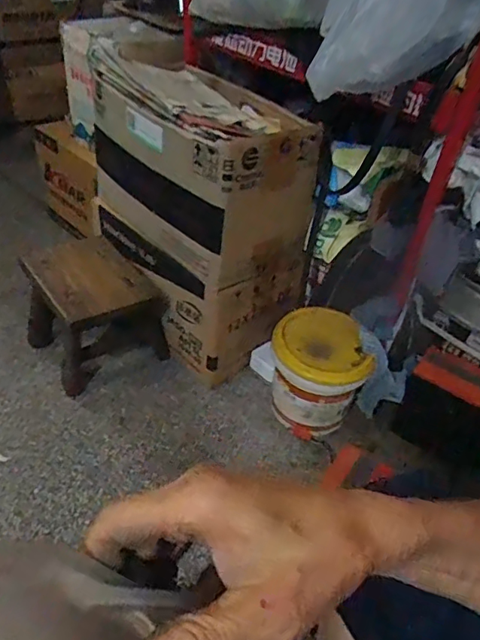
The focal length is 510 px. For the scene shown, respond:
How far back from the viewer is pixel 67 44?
45.92 inches

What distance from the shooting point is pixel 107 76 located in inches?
36.43

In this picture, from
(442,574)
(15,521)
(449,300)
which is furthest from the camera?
(449,300)

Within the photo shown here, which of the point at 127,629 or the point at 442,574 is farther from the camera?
the point at 442,574

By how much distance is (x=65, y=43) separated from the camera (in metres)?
1.17

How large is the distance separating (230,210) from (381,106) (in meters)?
0.29

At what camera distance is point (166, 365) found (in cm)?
106.0

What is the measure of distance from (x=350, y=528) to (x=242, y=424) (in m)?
0.76

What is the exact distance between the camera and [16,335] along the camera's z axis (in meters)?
1.12

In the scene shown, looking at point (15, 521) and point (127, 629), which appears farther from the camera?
point (15, 521)

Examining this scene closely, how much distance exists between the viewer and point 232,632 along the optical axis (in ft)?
0.58

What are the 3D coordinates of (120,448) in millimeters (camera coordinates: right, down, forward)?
(-210, 225, 901)

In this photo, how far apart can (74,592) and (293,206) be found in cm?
75.9

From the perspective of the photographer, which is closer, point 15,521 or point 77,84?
point 15,521

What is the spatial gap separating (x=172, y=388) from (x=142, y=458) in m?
0.16

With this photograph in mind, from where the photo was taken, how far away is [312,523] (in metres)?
0.21

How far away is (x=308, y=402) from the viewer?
919 mm

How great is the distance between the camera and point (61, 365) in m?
1.03

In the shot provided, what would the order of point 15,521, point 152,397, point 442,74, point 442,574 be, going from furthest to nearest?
point 152,397, point 15,521, point 442,74, point 442,574

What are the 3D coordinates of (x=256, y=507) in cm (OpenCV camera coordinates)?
(0.7, 7.6, 20.9)

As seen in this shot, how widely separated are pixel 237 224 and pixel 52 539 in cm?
56.1

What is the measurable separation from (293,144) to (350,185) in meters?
0.14

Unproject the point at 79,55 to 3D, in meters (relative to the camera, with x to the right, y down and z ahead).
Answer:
(-0.356, -0.585, 1.139)
